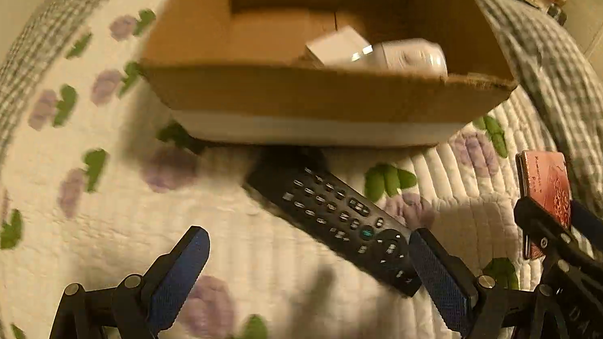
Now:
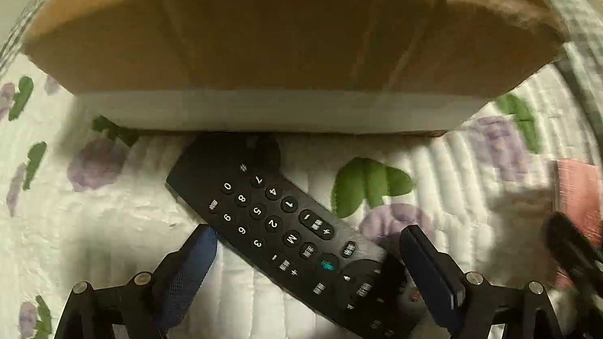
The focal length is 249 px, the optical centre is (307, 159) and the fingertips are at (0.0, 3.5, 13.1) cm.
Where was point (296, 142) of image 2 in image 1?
[336, 152]
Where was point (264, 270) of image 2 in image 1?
[323, 240]
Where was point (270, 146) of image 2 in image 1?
[319, 155]
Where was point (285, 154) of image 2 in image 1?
[329, 160]
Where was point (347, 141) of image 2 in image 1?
[371, 152]
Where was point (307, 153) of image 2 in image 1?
[345, 160]
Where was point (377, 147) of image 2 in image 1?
[391, 155]
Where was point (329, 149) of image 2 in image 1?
[359, 157]
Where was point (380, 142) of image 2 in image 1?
[392, 152]
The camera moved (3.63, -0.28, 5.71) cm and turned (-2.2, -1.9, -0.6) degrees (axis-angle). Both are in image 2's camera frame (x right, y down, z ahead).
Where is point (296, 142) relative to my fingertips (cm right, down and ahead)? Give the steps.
In image 1: (336, 152)
Lens distortion: small
With the camera's turn undone = (336, 152) rotated by (2.2, 1.9, 0.6) degrees = (345, 143)
Disparity in x = 345 - 296 = 49 px
Pixels from centre = 345 - 307 = 38 px
Depth = (focal length * move right - pixels from centre * move ahead) / disparity = (249 * 3.63 - 38 * 5.71) / 49 = (903.87 - 216.98) / 49 = 686.89 / 49 = 14.0 cm
Right of the camera = (x - centre x) * depth / focal length = (296 - 307) * 14.0 / 249 = -0.6 cm
Down from the camera = (y - centre y) * depth / focal length = (142 - 159) * 14.0 / 249 = -1.0 cm
From the fingertips = (right, down, depth) - fingertips = (-0.6, -1.0, 14.0) - (0.0, 3.5, 13.1) = (-0.6, -4.5, 0.9) cm
If I closed now, would that point be between the fingertips? no
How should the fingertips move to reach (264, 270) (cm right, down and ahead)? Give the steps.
In image 1: (323, 240)
Lens distortion: too large to triangulate
Depth ~ 10.5 cm
Right of the camera ~ -2.0 cm
Down from the camera ~ 5.1 cm
From the fingertips = (right, down, depth) - fingertips = (-2.0, 5.1, 10.5) - (0.0, 3.5, 13.1) = (-2.0, 1.6, -2.6) cm
If I closed now, would that point be between the fingertips? maybe
